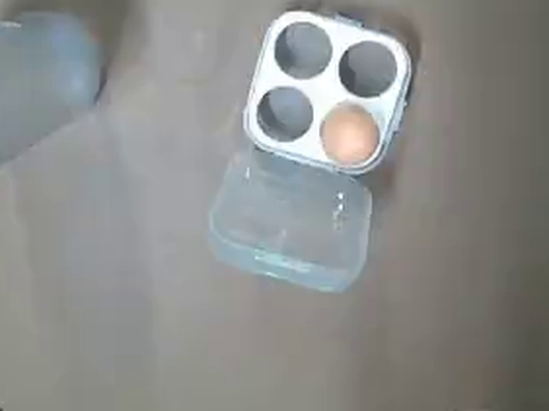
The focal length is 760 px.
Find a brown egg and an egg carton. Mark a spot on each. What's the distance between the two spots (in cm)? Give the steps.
Brown egg: at (351, 133), depth ~ 51.4 cm
Egg carton: at (320, 61), depth ~ 53.5 cm
Difference in the image plane ~ 5.6 cm
Depth difference = 53.5 - 51.4 = 2.1 cm
Total distance = sqrt(difference in the image plane**2 + depth difference**2) = sqrt(5.6**2 + 2.1**2) = 6.0 cm
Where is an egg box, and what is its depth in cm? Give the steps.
Position in the image: (291, 211)
Opposite edges: (246, 131), (374, 166)
Size in pixels = sqrt((374 - 246)**2 + (166 - 131)**2) = 133 px
True size ~ 9.4 cm
Distance = focal length * true size / size in pixels = 760 * 9.4 / 133 = 53.7 cm
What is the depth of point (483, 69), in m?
0.547
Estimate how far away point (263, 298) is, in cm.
60.7
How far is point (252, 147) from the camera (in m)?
0.574
